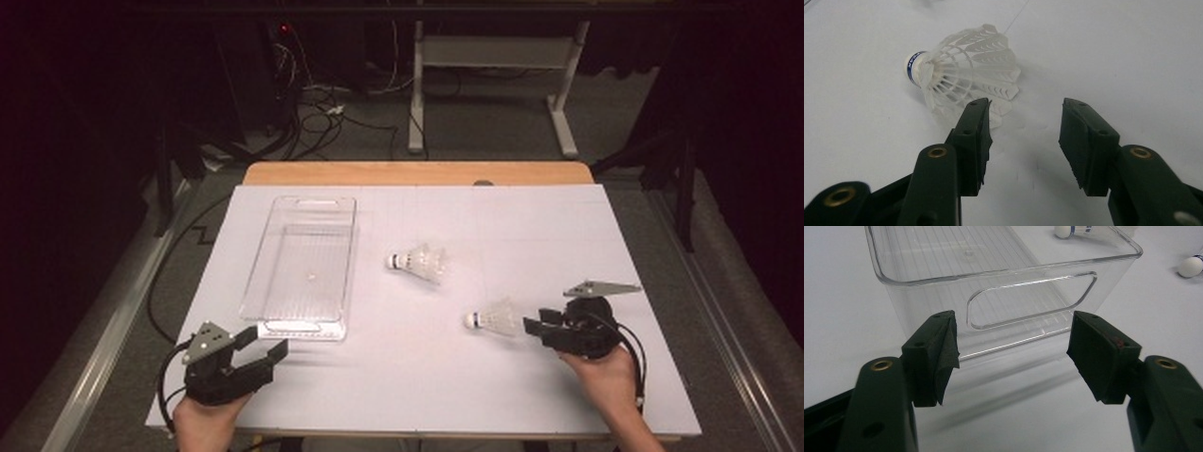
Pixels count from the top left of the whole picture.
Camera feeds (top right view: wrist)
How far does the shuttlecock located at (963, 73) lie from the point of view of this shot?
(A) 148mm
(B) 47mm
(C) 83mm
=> (A) 148mm
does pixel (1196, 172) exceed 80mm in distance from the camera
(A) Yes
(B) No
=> (A) Yes
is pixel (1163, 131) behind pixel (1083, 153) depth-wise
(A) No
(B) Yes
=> (B) Yes
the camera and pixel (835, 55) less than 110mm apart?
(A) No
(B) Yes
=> (A) No
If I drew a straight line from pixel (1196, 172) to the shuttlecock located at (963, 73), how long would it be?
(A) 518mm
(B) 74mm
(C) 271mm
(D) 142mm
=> (D) 142mm
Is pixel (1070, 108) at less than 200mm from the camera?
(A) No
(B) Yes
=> (B) Yes
